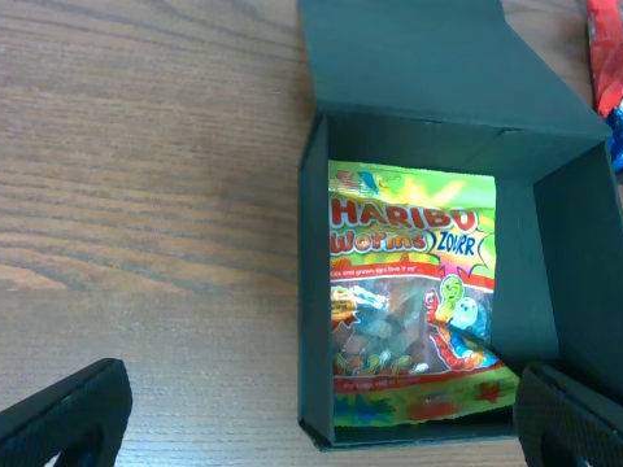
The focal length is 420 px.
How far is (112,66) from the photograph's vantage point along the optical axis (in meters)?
0.317

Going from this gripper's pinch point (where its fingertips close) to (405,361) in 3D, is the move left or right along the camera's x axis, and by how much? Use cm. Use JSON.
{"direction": "right", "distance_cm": 6.0}

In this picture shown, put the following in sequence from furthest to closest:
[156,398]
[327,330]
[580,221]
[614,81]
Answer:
[614,81] > [580,221] > [156,398] > [327,330]

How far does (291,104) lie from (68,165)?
6.56 inches

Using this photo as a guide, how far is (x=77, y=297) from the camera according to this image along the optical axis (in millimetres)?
268

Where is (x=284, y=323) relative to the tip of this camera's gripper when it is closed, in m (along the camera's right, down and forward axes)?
(-0.019, 0.027, 0.189)

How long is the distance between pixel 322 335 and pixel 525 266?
0.190 metres

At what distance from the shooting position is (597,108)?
37.2 cm

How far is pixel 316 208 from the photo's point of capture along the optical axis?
251 mm

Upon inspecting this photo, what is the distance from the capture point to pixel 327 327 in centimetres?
21.0

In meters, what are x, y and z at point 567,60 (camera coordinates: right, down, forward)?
(0.247, -0.167, 0.398)

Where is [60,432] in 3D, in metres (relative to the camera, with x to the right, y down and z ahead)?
(-0.043, 0.034, 0.073)

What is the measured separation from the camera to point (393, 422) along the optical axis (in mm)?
245

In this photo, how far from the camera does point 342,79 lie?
0.262 m

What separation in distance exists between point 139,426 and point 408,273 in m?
0.193

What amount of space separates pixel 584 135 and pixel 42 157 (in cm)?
36.4

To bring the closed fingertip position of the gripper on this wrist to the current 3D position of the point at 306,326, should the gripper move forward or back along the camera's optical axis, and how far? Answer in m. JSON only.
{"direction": "forward", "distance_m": 0.166}

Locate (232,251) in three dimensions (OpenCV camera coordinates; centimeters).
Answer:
(-5.4, 1.2, 29.3)

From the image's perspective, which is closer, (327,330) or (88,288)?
(327,330)

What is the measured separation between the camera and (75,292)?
26.9cm

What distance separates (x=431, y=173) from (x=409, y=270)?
8.4 cm

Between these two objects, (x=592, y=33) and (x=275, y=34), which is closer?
(x=275, y=34)

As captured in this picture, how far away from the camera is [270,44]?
0.346m

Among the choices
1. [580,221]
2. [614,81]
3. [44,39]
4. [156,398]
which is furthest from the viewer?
[614,81]

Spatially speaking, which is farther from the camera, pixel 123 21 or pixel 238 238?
pixel 123 21

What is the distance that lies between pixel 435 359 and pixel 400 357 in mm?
23

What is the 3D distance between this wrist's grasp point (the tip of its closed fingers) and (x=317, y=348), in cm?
13.8
